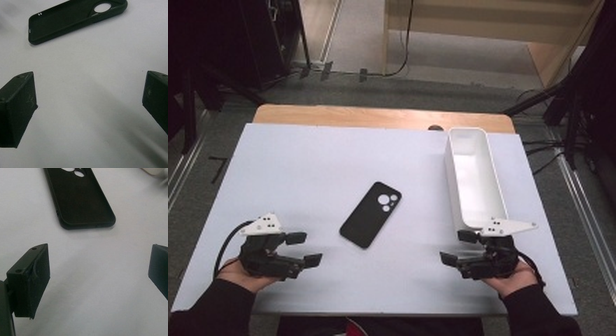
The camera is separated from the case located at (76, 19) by 25 cm.
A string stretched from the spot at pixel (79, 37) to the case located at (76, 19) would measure 4 cm.
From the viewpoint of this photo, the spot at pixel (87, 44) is 22 cm away.
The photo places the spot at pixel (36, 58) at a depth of 23 cm.
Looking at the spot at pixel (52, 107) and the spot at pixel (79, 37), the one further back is the spot at pixel (79, 37).
